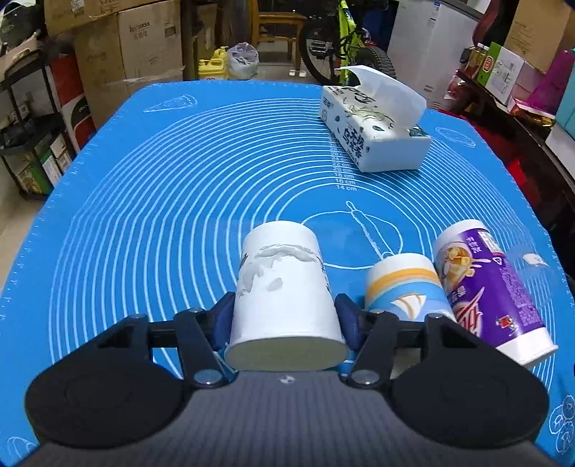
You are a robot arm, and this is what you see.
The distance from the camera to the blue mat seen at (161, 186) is 0.247 metres.
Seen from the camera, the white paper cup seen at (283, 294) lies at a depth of 0.117 metres.
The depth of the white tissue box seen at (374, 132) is 0.252 metres.
